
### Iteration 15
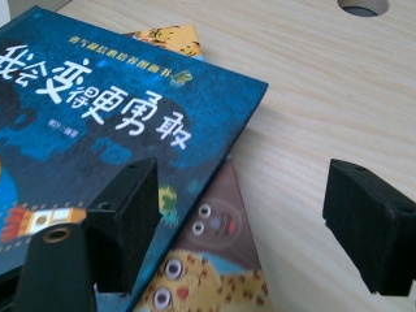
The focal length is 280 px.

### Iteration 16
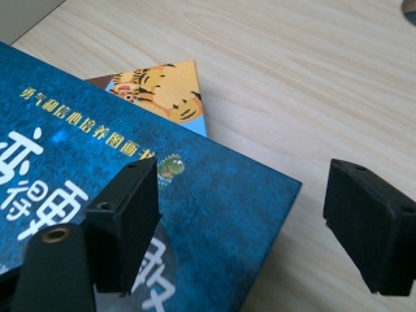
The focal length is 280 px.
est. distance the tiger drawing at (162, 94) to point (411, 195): 141 mm
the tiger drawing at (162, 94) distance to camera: 157 mm
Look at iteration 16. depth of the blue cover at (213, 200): 116 mm
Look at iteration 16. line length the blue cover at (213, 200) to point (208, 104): 86 mm
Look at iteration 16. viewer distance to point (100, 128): 140 mm
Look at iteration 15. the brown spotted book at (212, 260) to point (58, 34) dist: 206 mm
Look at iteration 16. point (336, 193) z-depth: 91 mm
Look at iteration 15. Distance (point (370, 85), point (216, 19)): 157 mm
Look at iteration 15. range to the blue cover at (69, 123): 171 mm
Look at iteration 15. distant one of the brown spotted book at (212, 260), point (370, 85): point (370, 85)
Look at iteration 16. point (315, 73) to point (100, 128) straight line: 138 mm
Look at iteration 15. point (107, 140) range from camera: 163 mm
